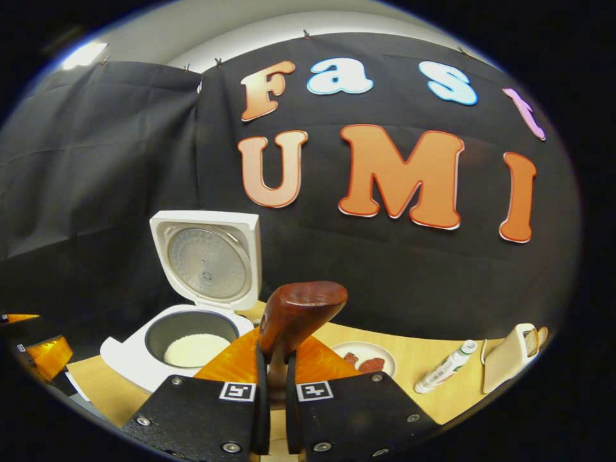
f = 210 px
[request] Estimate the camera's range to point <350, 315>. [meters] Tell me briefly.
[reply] In camera coordinates, point <350, 315> has a depth of 0.625 m.
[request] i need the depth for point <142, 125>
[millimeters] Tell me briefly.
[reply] The z-distance from the camera to point <142, 125> is 563 mm.
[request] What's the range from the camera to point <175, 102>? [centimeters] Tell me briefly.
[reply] Measured from the camera, point <175, 102> is 67.1 cm away.
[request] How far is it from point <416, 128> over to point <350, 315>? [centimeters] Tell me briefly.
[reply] As the crow flies, point <416, 128> to point <350, 315> is 67.5 cm.
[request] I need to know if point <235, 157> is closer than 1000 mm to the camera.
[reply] Yep.
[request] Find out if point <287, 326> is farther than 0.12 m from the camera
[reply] Nope.
